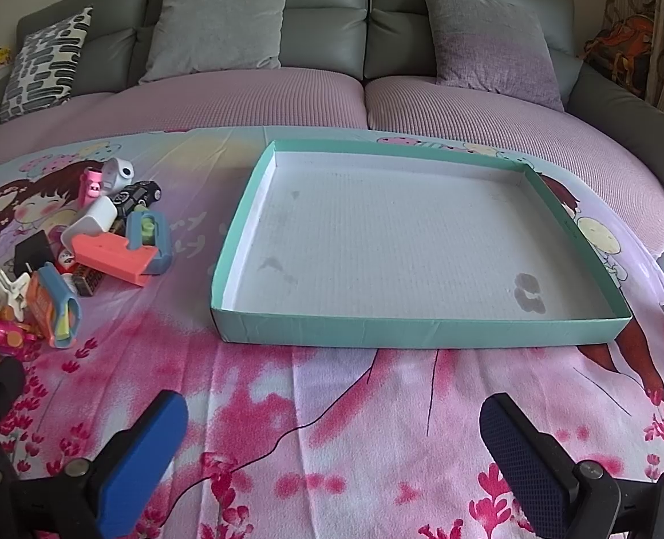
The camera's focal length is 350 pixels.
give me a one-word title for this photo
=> clutter
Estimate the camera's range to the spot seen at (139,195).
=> 0.303m.
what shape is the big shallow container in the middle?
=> it's a rectangle with low sides.
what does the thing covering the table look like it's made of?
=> printed fabric
